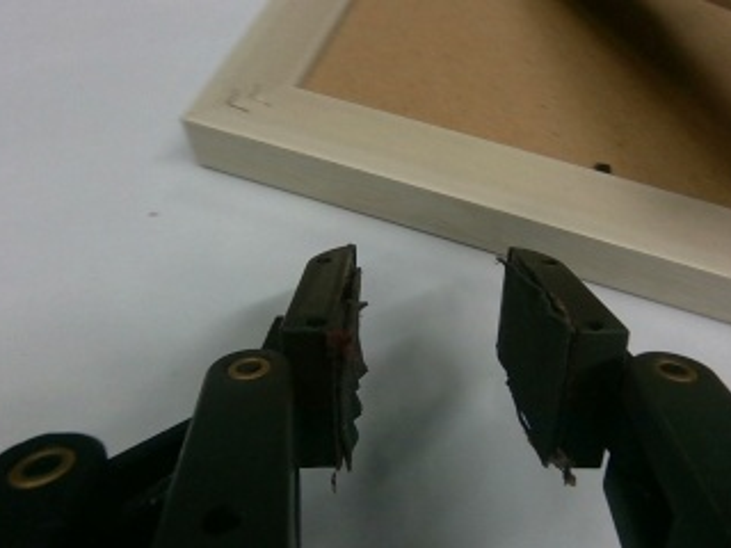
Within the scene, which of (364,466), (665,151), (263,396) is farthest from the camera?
(665,151)

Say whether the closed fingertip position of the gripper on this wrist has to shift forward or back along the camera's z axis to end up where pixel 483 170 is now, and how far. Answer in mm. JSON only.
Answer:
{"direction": "forward", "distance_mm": 22}

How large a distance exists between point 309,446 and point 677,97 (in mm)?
173

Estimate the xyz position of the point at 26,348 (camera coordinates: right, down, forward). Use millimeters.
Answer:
(-83, 18, 125)

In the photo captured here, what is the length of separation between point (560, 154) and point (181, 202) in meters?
0.12

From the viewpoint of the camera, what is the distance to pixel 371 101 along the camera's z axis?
0.16 meters

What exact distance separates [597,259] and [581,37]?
10.1 cm

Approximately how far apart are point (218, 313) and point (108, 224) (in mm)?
44

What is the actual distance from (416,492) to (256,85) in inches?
4.72

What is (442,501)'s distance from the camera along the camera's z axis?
109mm

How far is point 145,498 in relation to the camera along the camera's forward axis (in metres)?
0.06

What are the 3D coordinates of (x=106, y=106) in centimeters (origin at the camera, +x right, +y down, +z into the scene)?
(-8.4, -5.4, 16.4)

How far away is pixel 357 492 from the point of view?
0.11m

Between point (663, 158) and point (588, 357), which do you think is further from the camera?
point (663, 158)

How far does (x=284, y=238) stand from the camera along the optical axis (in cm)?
14.1

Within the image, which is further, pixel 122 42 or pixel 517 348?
pixel 122 42

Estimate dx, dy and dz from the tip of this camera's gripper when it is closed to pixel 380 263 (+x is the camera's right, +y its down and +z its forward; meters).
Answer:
(-0.010, -0.010, 0.025)

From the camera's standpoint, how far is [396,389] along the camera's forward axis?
0.397 ft

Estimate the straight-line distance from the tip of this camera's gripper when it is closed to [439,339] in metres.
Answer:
0.02

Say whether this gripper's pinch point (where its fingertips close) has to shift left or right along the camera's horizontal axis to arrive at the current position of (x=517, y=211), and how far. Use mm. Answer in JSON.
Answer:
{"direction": "right", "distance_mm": 25}

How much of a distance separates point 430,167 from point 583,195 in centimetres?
4.2

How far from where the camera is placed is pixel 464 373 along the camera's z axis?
0.12m

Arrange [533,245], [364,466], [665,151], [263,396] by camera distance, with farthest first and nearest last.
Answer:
[665,151] > [533,245] > [364,466] > [263,396]

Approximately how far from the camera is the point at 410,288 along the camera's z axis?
0.439 feet

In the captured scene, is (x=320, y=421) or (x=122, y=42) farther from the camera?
(x=122, y=42)

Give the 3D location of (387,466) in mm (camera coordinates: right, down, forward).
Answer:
(5, 44, 112)

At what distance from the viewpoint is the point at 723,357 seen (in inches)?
4.95
